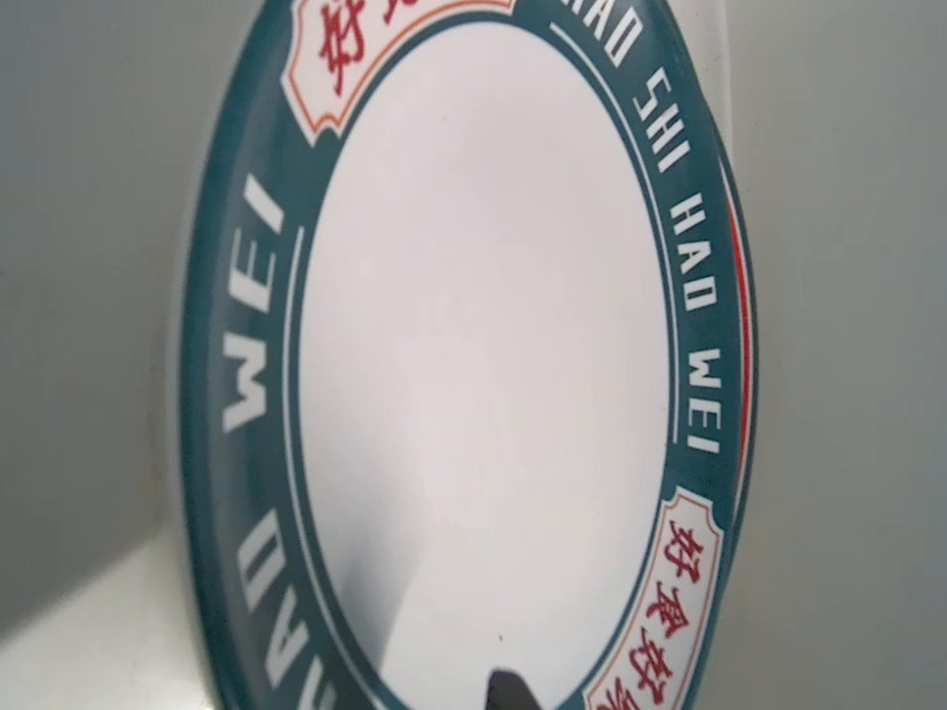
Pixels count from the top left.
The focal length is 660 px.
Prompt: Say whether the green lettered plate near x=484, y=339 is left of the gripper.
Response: no

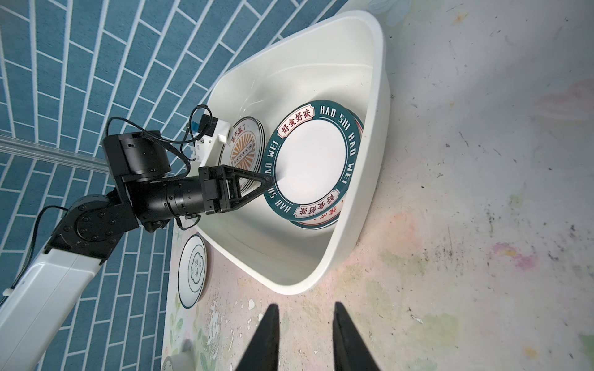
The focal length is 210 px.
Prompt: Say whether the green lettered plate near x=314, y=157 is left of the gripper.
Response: no

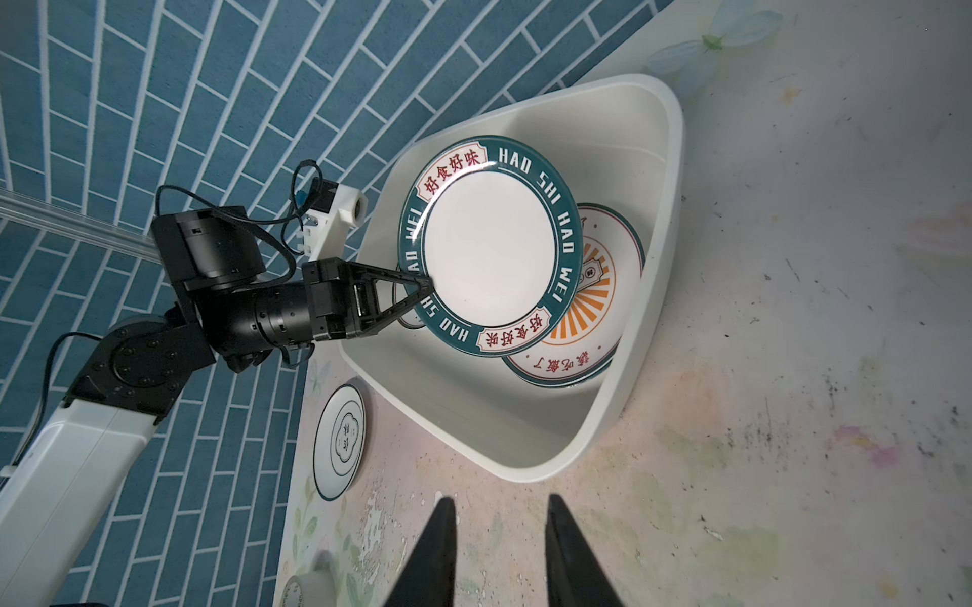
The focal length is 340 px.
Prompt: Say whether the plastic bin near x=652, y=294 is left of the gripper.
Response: no

